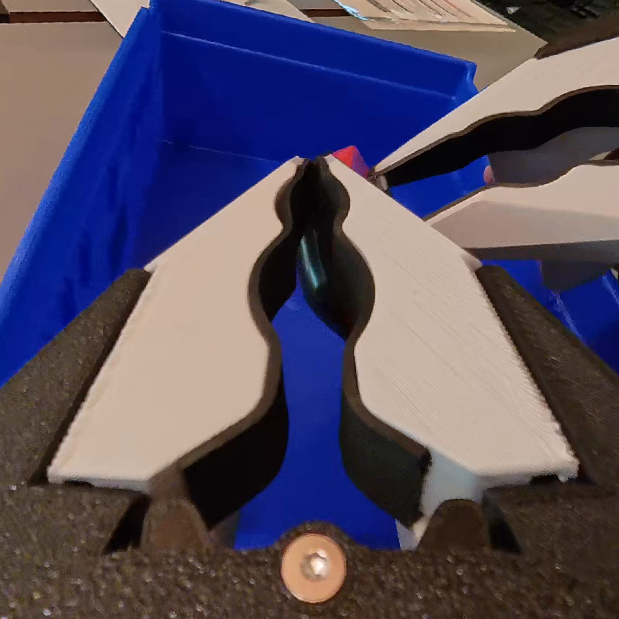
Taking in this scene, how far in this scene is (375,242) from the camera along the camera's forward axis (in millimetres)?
101

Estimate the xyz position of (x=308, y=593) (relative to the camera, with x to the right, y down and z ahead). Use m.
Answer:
(0.000, 0.026, 0.057)

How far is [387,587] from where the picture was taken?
0.183 ft

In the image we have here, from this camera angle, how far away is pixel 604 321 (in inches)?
8.65

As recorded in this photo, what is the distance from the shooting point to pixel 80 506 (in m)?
0.07

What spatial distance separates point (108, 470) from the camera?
0.225 feet

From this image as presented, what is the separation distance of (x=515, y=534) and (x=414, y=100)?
1.108 ft

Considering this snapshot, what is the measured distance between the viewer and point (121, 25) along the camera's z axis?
0.46 meters

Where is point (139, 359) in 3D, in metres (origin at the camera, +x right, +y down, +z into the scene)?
(-0.024, 0.006, 0.081)

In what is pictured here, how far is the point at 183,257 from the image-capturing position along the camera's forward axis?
98 millimetres

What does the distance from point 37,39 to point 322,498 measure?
16.11 inches

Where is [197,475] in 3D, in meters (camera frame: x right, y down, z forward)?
(-0.013, 0.019, 0.070)

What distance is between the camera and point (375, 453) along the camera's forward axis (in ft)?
0.25

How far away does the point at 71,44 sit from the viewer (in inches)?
16.69
